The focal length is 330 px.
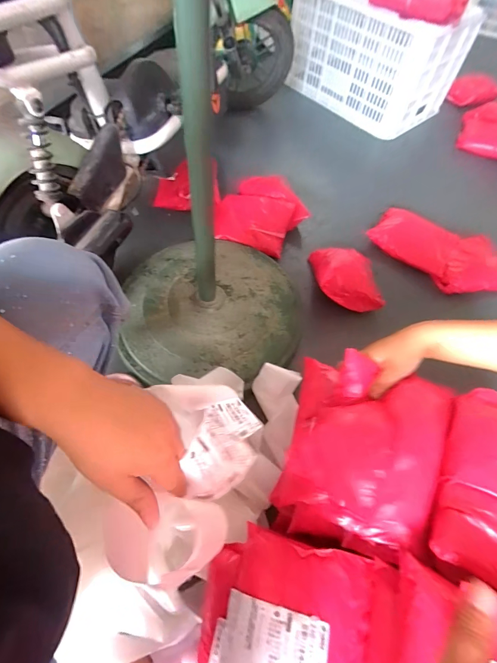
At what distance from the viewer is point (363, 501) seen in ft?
1.339

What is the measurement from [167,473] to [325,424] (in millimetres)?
249

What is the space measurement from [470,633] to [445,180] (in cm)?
159.5

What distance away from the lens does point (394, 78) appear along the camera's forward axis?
3.806 feet

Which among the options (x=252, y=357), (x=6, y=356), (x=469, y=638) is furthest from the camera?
(x=252, y=357)

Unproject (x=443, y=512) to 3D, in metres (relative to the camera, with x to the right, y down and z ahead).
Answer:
(0.220, 0.203, 0.381)

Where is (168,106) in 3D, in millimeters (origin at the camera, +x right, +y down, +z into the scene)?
(-187, -525, 758)

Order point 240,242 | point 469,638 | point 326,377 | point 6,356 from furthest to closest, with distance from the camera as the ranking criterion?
point 240,242
point 326,377
point 6,356
point 469,638

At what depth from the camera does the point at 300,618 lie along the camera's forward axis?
16.07 inches

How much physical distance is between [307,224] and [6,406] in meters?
0.962

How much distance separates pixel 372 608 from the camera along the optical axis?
1.342ft

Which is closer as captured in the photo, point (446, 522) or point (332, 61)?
point (446, 522)

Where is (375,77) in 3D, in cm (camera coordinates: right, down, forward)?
(46.3, -93.0, 119.2)

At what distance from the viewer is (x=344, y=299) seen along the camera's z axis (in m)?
0.818

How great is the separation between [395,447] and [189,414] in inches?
10.50

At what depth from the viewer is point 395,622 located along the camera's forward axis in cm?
40.0

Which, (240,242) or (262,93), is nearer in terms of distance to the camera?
(240,242)

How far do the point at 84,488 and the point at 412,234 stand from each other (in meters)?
0.992

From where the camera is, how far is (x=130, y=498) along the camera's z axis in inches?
9.95

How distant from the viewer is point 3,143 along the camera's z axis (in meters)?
0.521

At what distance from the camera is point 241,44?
1.130m

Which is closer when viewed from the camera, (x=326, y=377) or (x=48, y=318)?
(x=48, y=318)

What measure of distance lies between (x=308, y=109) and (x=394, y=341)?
1.222 metres
